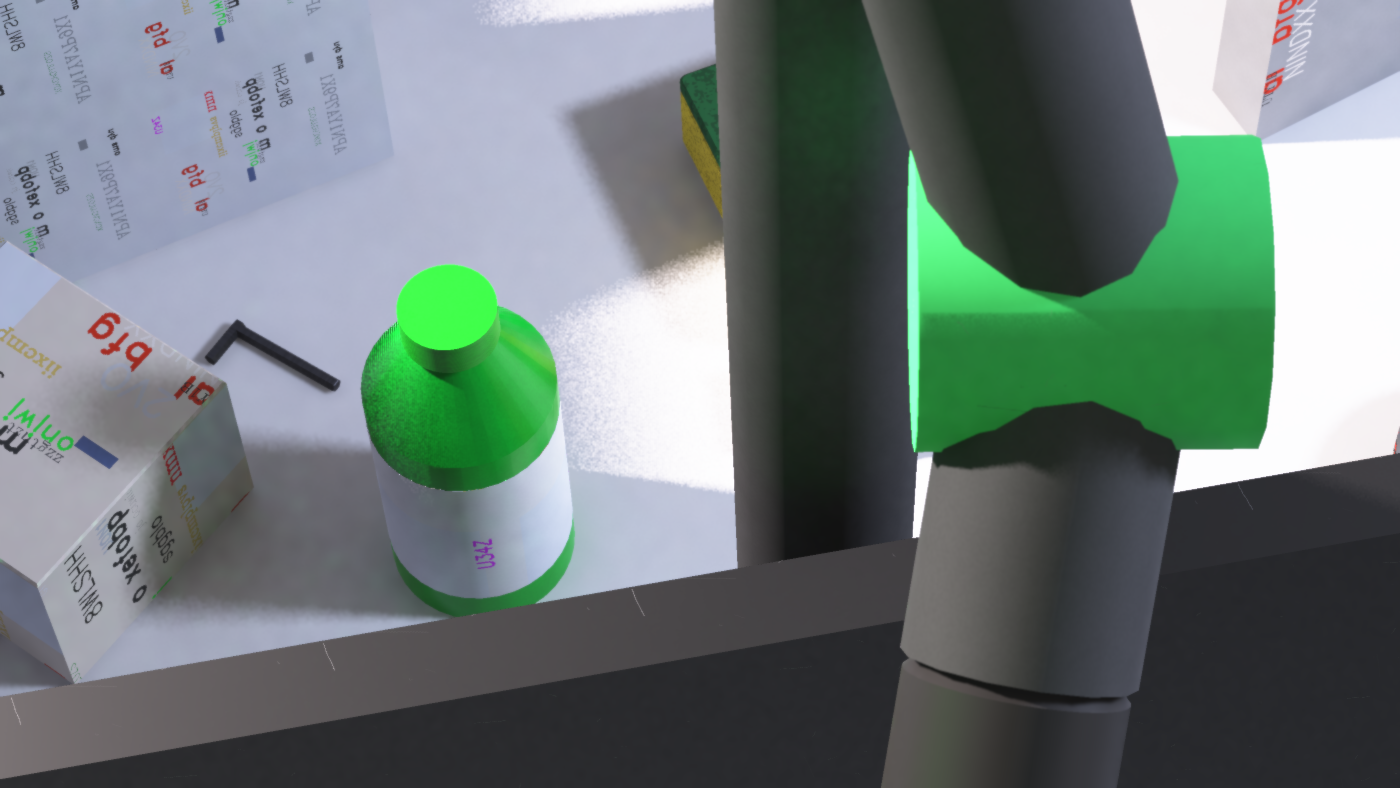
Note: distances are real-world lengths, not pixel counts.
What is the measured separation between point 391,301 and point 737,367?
466mm

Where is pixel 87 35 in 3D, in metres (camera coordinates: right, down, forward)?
(-0.194, -0.113, 1.167)

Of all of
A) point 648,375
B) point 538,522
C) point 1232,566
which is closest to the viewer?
point 1232,566

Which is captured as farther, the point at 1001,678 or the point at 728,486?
the point at 728,486

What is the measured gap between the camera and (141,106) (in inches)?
47.56

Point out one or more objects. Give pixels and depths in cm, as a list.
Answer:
- box (99, 466): 115.2 cm

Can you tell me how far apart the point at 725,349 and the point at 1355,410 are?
212 millimetres

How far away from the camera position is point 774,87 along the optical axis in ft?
2.252

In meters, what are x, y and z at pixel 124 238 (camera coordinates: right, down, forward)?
(-0.197, -0.053, 1.262)

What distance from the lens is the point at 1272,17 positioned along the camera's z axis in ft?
4.023

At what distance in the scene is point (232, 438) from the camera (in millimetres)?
1192

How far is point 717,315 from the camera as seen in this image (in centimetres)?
125.6

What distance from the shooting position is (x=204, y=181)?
1256 millimetres

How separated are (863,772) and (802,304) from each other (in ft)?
0.543

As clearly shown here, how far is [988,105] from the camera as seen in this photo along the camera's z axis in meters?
0.614

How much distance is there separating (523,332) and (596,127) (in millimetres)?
190

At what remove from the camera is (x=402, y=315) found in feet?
3.578
